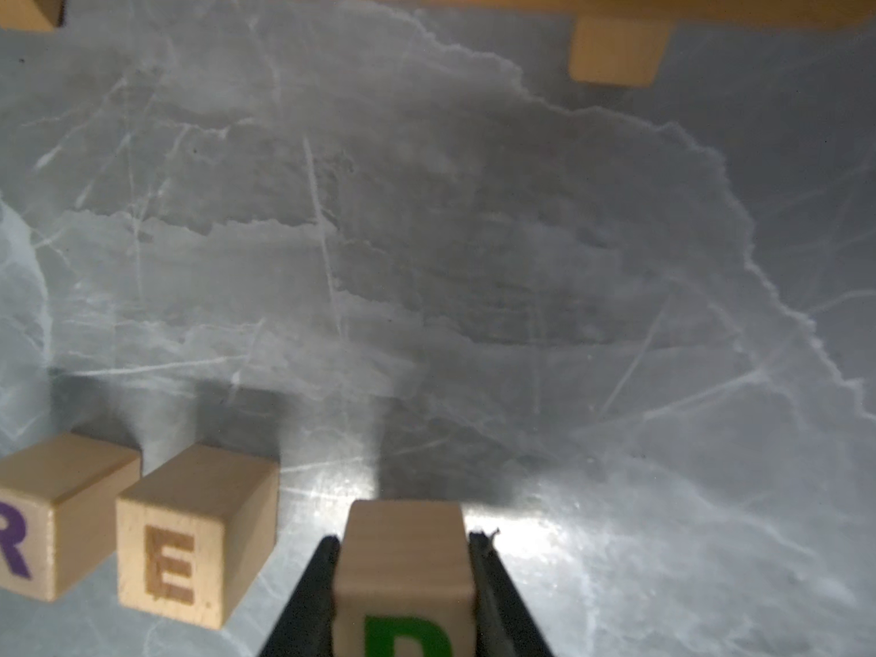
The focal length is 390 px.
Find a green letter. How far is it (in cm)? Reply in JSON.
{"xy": [384, 629], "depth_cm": 7.3}
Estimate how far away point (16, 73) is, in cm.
11.3
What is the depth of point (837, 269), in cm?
9.1
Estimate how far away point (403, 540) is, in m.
0.085
